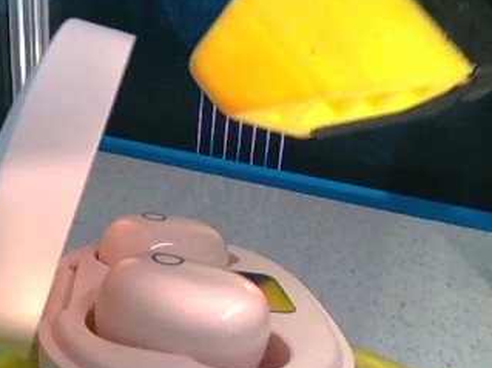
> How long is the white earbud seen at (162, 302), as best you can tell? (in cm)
around 2.0 cm
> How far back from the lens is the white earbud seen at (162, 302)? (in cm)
around 6.6 cm
